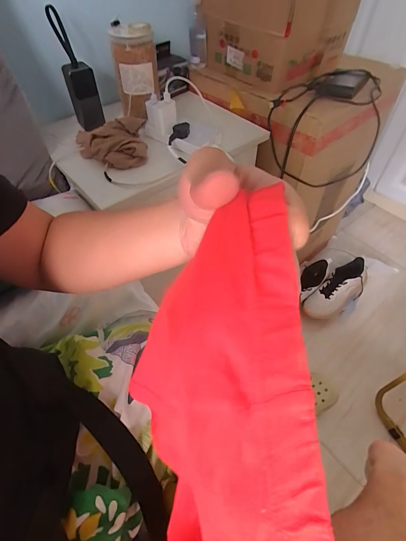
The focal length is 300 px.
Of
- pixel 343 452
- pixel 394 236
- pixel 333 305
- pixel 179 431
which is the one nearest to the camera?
pixel 179 431

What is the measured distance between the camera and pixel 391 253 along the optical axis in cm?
129.6

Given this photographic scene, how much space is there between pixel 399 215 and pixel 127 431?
4.913ft

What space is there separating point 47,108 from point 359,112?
0.744 metres

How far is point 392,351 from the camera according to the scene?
1028 mm

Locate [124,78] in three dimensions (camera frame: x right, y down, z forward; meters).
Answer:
(-0.172, -0.421, 0.663)

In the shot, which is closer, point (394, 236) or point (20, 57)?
point (20, 57)

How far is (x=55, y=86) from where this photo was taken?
68.2 cm

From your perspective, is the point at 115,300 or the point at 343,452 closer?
the point at 115,300

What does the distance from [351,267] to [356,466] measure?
588 millimetres

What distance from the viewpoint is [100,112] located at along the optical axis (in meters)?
0.707

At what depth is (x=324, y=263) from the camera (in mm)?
1047

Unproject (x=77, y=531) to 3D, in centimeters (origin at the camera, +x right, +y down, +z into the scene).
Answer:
(-12.4, 25.9, 30.0)

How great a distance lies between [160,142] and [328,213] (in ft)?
2.009

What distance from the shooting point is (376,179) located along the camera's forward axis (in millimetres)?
1385

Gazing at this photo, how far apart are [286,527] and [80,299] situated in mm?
457

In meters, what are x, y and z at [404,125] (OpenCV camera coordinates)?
(0.794, -0.572, 1.194)

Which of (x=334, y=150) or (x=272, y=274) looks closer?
(x=272, y=274)

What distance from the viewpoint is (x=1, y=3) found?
0.611 m

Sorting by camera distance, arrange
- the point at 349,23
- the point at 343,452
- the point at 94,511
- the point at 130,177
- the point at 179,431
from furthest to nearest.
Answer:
the point at 343,452 → the point at 349,23 → the point at 130,177 → the point at 94,511 → the point at 179,431

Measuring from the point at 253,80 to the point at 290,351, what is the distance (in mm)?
810

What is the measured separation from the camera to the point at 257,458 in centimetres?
10.9

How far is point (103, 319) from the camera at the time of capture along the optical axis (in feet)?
1.758
